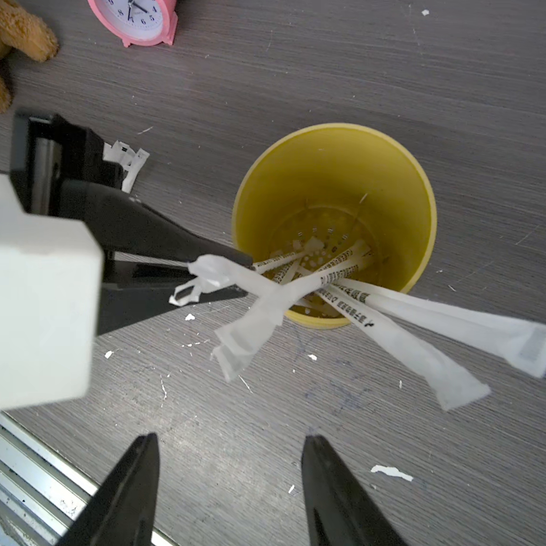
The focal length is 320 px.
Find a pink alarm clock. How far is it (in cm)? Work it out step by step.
Position in the image: (133, 7)
Edge pixels: (94, 14), (175, 14)
Size in the image = 175 - 94 = 81 px
Physical size ≈ 10.5 cm
Depth = focal length * physical size / size in the image = 320 * 10.5 / 81 = 41.5 cm
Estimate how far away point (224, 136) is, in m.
0.392
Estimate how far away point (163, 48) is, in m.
0.441
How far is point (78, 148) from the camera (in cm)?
13.2
